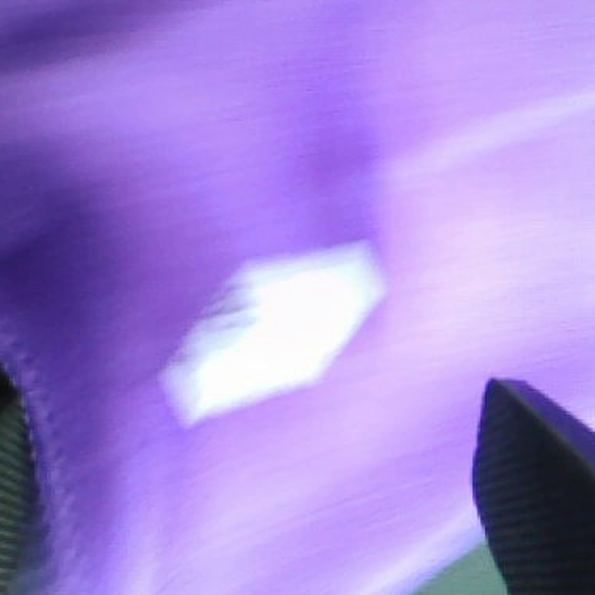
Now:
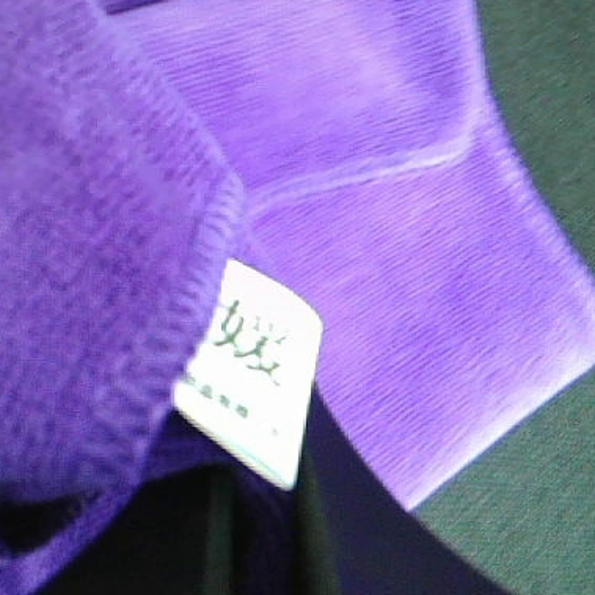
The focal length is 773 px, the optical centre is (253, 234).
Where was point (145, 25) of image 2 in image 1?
out of view
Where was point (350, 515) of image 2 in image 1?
on the gripper
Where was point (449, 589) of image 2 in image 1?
on the gripper
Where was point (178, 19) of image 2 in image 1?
out of view
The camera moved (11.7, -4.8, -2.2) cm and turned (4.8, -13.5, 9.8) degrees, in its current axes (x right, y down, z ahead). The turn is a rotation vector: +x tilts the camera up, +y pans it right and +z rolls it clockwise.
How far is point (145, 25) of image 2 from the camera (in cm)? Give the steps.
Match in image 1: out of view, so can't triangulate
Estimated depth ≈ 16.0 cm
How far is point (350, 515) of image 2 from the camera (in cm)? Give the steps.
Match in image 1: it moves with the camera, so can't triangulate
Estimated depth ≈ 8.0 cm
